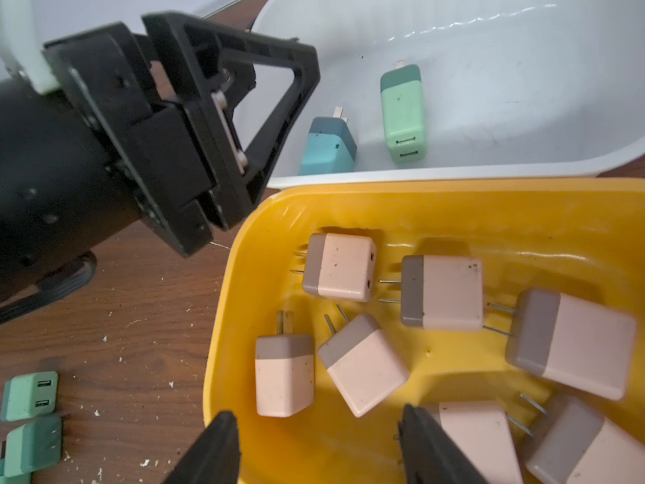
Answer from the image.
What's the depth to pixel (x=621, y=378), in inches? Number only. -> 5.9
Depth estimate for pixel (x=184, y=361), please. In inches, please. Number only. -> 10.8
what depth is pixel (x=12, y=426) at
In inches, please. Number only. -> 13.2
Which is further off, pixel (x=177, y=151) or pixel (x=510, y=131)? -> pixel (x=510, y=131)
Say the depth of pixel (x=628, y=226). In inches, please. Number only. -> 5.9
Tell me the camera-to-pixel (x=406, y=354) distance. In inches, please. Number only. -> 8.2
